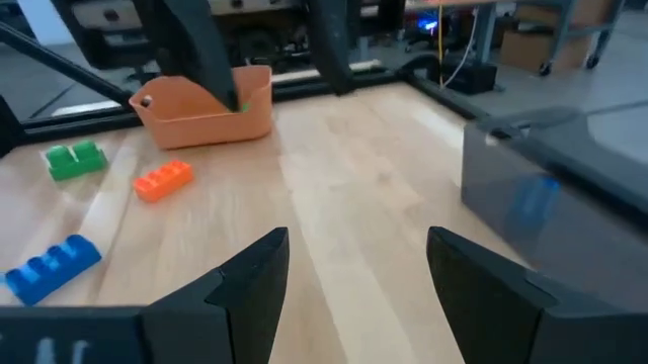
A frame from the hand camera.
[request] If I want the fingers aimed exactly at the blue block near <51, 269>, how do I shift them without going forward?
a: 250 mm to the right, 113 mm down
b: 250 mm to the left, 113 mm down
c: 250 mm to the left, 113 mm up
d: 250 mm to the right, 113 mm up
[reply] b
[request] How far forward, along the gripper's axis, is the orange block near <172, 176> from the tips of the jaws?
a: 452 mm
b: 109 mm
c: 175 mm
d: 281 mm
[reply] d
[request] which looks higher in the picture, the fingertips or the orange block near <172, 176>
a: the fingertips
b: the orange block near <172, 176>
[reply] b
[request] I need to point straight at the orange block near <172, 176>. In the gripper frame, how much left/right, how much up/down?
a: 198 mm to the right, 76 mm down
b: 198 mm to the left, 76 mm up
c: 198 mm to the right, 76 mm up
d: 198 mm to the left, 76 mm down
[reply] d
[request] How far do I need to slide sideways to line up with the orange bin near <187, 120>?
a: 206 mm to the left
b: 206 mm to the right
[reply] a
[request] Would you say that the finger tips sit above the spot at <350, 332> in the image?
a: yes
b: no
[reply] a
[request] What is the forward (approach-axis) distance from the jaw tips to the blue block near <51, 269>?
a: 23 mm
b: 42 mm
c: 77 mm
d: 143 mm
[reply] d
